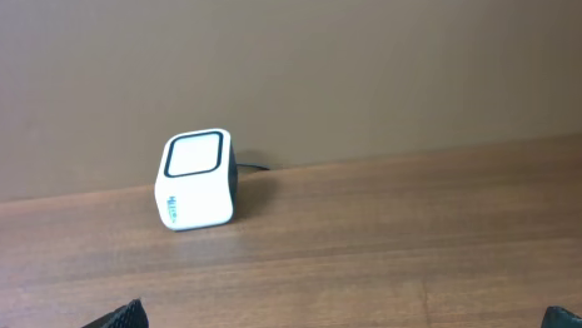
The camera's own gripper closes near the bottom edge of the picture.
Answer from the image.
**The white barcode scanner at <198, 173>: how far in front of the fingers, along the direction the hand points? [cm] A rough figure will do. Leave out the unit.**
38

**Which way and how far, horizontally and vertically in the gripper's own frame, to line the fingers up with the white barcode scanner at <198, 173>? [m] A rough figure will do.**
left by 0.18, then down by 0.13

